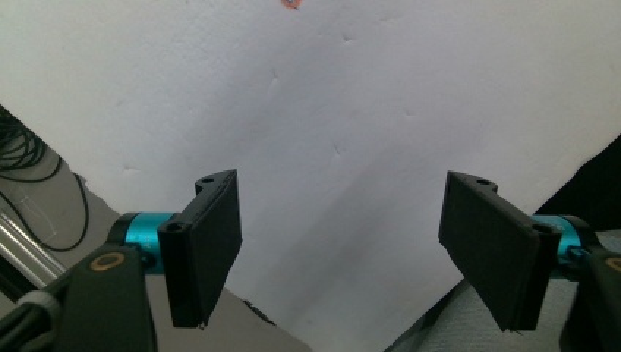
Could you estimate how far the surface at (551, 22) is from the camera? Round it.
roughly 13 centimetres
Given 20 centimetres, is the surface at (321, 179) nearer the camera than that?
yes
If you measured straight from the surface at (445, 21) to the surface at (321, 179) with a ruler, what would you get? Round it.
roughly 9 centimetres
